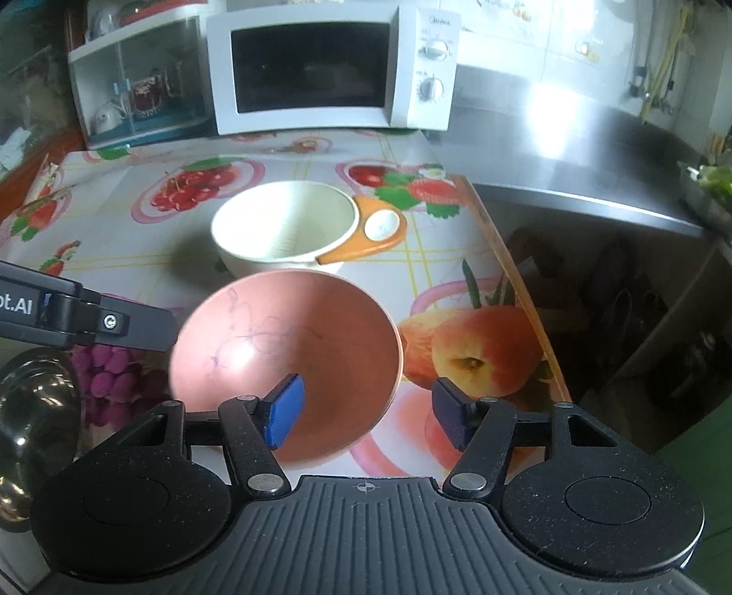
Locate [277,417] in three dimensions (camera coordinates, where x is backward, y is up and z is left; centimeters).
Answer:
(-9.9, -3.5, 2.8)

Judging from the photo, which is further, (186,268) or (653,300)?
(653,300)

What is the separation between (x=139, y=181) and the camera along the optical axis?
0.402 m

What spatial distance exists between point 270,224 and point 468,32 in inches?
32.02

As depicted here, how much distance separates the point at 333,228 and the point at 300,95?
1.290ft

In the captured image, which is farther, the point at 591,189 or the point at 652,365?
the point at 652,365

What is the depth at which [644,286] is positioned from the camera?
3.307 ft

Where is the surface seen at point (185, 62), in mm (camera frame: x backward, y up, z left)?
(-516, 511, 385)

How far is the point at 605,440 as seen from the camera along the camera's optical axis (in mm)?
65

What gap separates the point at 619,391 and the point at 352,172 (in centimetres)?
113.2

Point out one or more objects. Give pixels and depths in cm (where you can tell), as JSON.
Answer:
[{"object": "steel bowl", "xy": [37, 412]}, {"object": "orange tray", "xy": [364, 248], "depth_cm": 22.3}, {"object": "table", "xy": [115, 229], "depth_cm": 32.4}, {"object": "cream bowl", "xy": [284, 224], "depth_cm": 28.8}, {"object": "white microwave", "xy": [330, 69], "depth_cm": 47.5}, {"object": "salmon-pink bowl", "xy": [284, 353], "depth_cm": 20.6}]

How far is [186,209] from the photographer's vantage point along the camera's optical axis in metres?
0.348

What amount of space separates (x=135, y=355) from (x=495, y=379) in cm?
25.7

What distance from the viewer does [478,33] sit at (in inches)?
25.86

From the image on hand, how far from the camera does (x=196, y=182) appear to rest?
0.386 meters

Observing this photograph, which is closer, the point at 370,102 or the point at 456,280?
the point at 456,280

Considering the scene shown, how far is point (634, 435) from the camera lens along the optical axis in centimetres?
80.5

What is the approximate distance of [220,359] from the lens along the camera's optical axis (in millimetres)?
183
